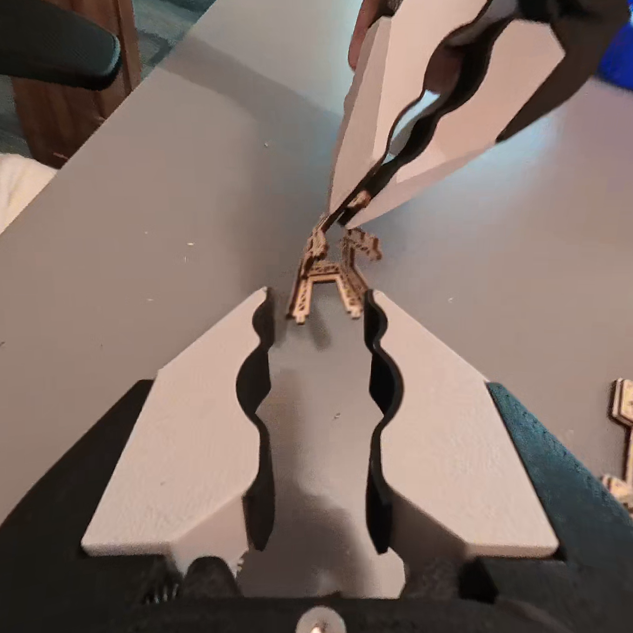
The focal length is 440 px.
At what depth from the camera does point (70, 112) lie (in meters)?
0.835

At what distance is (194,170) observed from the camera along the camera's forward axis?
245 millimetres

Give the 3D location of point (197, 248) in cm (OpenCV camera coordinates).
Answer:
(-5.8, -3.3, 21.7)

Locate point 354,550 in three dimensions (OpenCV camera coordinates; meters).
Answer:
(0.014, 0.086, 0.155)

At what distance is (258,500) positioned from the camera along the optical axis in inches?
2.80

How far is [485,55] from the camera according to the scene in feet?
0.514

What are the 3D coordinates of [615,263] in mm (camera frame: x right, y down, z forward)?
(196, -34, 285)

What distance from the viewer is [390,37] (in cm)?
14.5

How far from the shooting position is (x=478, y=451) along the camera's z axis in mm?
76

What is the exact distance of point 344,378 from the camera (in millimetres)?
194

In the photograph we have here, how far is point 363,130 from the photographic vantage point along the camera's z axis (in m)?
0.152

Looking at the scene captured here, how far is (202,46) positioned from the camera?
318 mm
